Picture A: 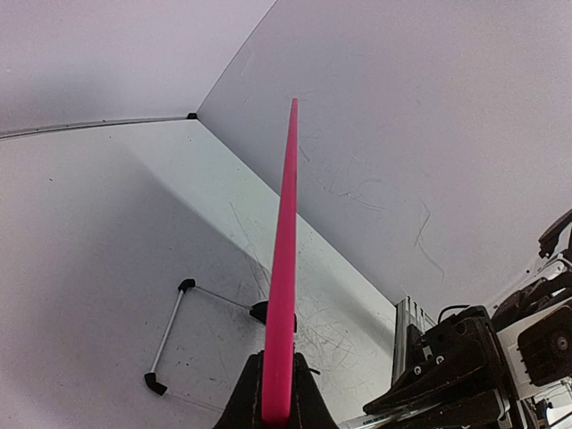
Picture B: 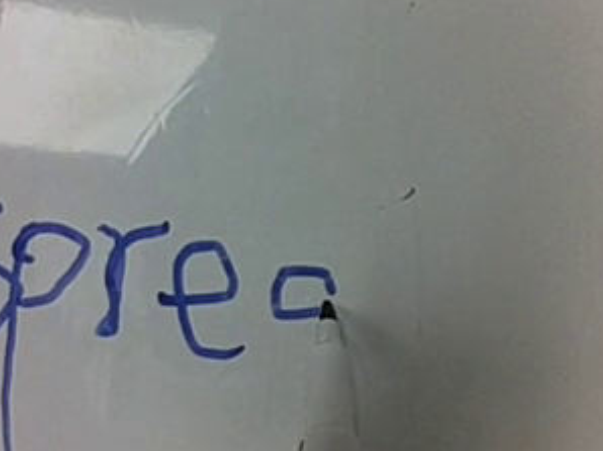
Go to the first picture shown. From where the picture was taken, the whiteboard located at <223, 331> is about 36 centimetres away.
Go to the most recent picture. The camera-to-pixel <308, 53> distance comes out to 13 centimetres.
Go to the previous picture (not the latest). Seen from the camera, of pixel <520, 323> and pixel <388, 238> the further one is pixel <388, 238>.
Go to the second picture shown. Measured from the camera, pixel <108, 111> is 13 centimetres away.
